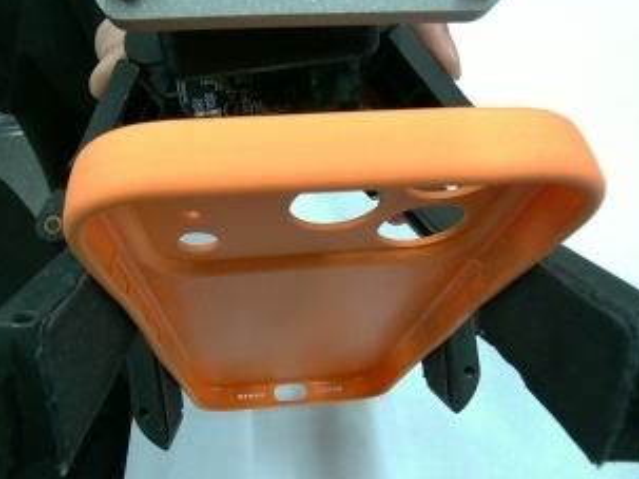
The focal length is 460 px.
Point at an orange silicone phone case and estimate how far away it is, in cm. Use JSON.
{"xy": [289, 311], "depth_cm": 9.6}
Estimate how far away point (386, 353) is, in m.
0.146
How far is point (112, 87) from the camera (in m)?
0.125
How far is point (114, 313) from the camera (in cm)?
8.4
